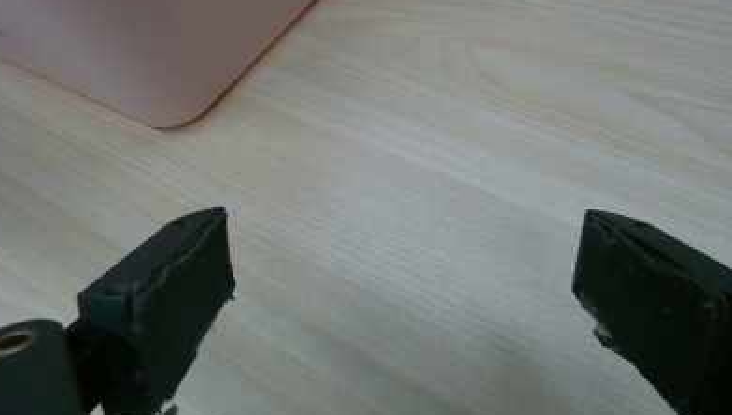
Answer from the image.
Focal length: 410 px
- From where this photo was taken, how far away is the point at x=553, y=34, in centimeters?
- Looks like 18.3 cm.
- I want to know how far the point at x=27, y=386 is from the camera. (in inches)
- It's 1.9 in away.
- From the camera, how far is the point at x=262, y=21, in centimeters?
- Roughly 18.3 cm from the viewpoint.
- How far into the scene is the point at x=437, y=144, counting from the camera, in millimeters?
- About 158 mm.
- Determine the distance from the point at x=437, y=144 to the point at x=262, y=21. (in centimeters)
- Straight line: 9.9 cm.
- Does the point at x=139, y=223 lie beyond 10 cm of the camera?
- yes
